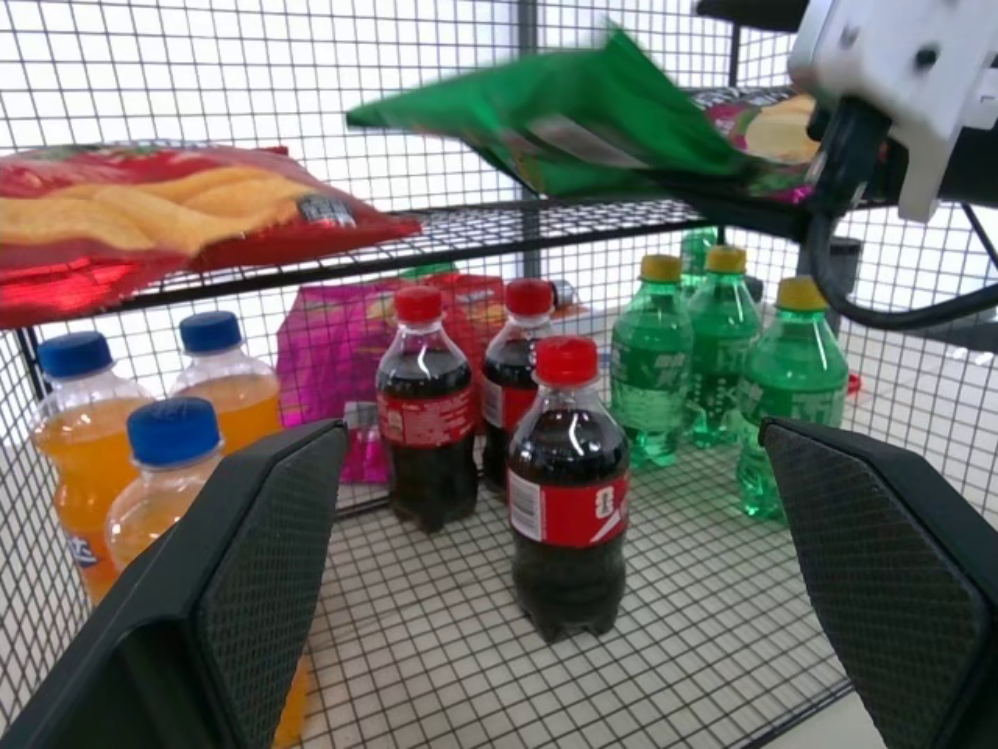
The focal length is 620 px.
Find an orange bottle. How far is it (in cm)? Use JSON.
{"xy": [81, 417], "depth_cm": 28.4}
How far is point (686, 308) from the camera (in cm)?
44.5
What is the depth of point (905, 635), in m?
0.068
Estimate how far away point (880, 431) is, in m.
0.499
